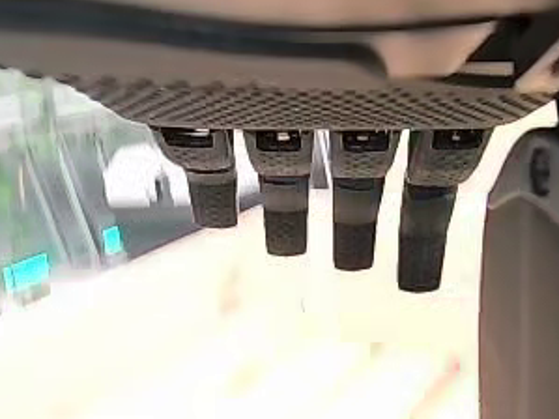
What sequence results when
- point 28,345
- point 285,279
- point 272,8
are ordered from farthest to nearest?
point 285,279
point 28,345
point 272,8

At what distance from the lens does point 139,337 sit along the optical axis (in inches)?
14.03

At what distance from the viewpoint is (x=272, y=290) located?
43.3cm

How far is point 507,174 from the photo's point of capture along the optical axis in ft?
0.243

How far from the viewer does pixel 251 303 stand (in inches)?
16.53

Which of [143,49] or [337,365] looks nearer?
[143,49]

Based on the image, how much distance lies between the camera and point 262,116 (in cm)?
8.6

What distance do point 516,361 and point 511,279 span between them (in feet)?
0.037

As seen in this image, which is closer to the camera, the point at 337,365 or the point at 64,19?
the point at 64,19

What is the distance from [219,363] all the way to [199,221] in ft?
0.887

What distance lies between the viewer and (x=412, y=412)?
0.319m

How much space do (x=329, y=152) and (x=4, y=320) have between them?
0.250 metres

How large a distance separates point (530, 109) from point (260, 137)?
0.232 feet

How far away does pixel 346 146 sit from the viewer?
0.123 meters

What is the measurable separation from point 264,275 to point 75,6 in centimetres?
37.9

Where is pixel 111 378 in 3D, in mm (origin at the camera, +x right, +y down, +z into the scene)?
(-102, 104, 341)

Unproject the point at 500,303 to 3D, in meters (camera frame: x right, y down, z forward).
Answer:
(0.032, 0.013, 0.078)

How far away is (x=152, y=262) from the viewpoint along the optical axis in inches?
14.53

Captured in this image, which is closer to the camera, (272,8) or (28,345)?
(272,8)

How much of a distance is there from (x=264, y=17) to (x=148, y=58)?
15 mm

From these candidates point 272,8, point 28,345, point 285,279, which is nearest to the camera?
point 272,8

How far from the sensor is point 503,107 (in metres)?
0.073

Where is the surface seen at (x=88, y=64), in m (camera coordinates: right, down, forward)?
(-0.021, -0.015, 0.067)
